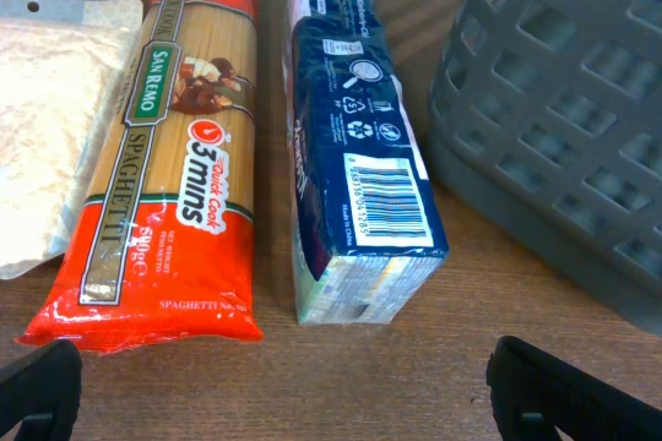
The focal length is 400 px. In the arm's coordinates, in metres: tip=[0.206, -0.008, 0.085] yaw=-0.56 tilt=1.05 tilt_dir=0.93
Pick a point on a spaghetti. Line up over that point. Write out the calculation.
Spaghetti: at (168, 184)
Spot straight below the gripper: (261, 419)
Gap right in the picture ~ -0.056 m
Gap up in the picture ~ 0.103 m
Picture right, in the arm's axes = (cos(yaw), sin(yaw)) = (cos(-0.56), sin(-0.56)) = (0.847, -0.531)
Picture up, in the arm's axes = (-sin(yaw), cos(yaw)) = (0.531, 0.847)
Move = gap right * picture right + gap up * picture up = -0.056 * (0.847, -0.531) + 0.103 * (0.531, 0.847) = (0.007, 0.117) m
New position = tip + move = (0.206, -0.008) + (0.007, 0.117) = (0.213, 0.109) m
Length of the move = sqrt(0.007**2 + 0.117**2) = 0.117 m
Lined up to begin with (within 0.02 m)? 0.117 >= 0.02, so no
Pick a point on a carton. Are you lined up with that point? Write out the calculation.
Carton: at (358, 173)
Spot straight below the gripper: (261, 419)
Gap right in the picture ~ 0.029 m
Gap up in the picture ~ 0.085 m
Picture right, in the arm's axes = (cos(yaw), sin(yaw)) = (cos(-0.56), sin(-0.56)) = (0.847, -0.531)
Picture up, in the arm's axes = (-sin(yaw), cos(yaw)) = (0.531, 0.847)
Move = gap right * picture right + gap up * picture up = 0.029 * (0.847, -0.531) + 0.085 * (0.531, 0.847) = (0.070, 0.057) m
New position = tip + move = (0.206, -0.008) + (0.070, 0.057) = (0.276, 0.049) m
Length of the move = sqrt(0.070**2 + 0.057**2) = 0.090 m
Lined up (within 0.02 m)? 0.090 >= 0.02, so no
